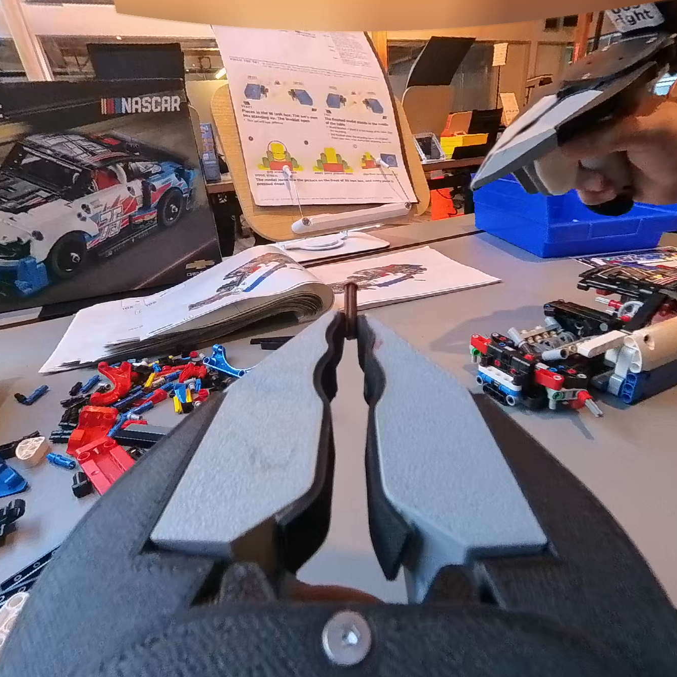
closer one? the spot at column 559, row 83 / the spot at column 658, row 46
The spot at column 658, row 46
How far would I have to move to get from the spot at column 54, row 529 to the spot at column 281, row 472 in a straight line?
About 22.1 centimeters
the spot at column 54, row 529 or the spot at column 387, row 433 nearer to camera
The spot at column 387, row 433
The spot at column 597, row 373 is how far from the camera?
About 29.4 centimeters
